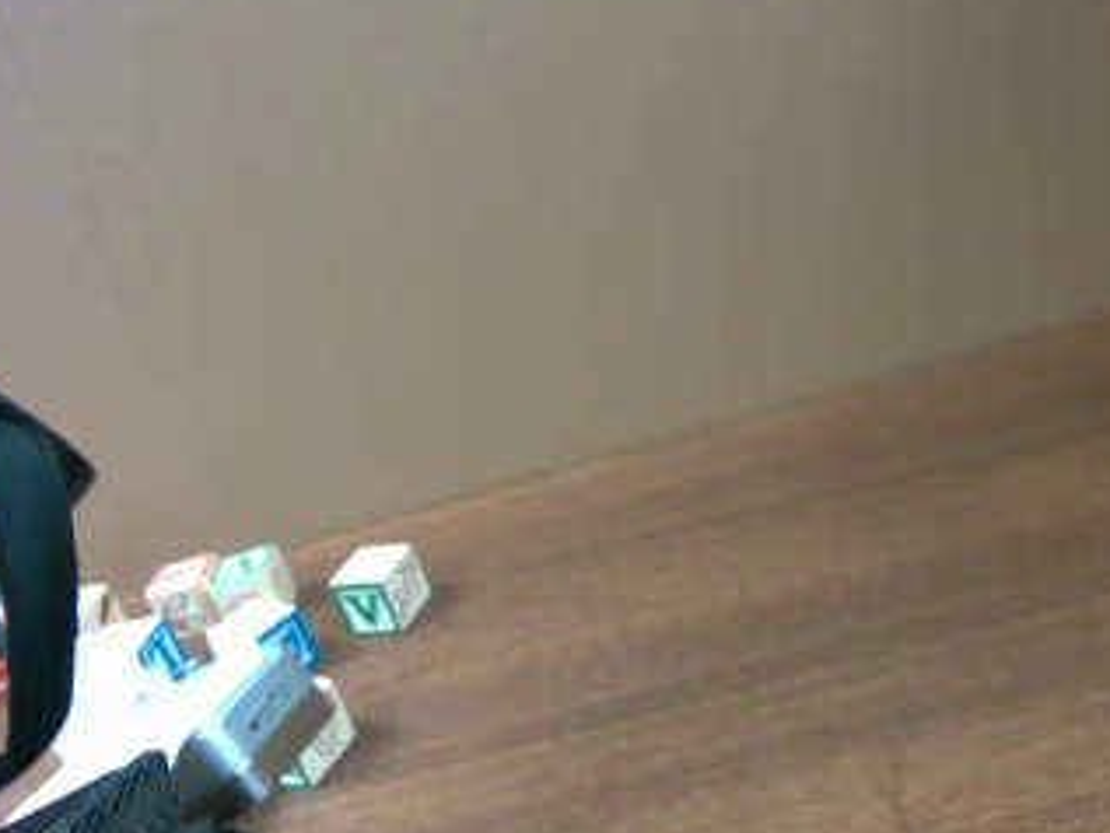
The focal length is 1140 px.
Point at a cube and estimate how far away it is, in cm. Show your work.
Location: (376, 586)
Edge pixels: (342, 608), (420, 569)
Apparent size = √((420 - 342)² + (608 - 569)²) = 87 px
True size ≈ 3.9 cm
Distance = focal length · true size / apparent size = 1140 · 3.9 / 87 = 51.1 cm
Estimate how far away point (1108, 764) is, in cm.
34.6
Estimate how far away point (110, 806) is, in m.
0.085
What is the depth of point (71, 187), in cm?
55.7
